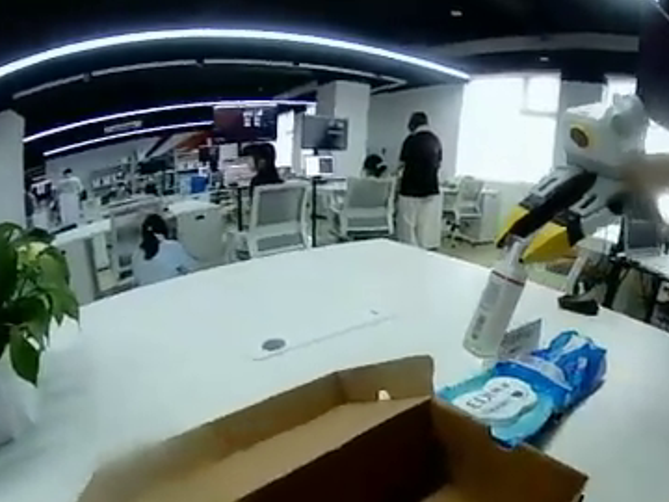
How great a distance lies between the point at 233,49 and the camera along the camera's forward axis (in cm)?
441.0

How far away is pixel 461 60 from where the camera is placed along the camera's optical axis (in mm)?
4942

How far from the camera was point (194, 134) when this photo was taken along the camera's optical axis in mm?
6340

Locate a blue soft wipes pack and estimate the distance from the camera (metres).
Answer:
[532, 389], 0.394 metres

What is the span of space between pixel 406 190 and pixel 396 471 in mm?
3458

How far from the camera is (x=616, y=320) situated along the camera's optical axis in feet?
2.256

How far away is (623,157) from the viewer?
0.277 m

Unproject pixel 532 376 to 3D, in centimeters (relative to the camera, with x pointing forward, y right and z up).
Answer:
(42.0, 24.3, -15.0)

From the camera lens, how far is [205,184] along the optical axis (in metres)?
5.224

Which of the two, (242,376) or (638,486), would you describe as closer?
(638,486)

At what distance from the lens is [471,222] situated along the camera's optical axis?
4.623 m

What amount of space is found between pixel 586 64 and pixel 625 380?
474.6cm

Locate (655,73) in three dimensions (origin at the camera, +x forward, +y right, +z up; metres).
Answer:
(0.695, 0.748, 0.541)

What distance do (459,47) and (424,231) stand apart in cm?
276.5

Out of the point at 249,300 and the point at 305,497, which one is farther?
the point at 249,300

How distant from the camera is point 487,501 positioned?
0.263m

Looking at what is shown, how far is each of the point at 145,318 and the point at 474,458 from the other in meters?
0.739

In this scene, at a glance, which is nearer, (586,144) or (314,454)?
(314,454)
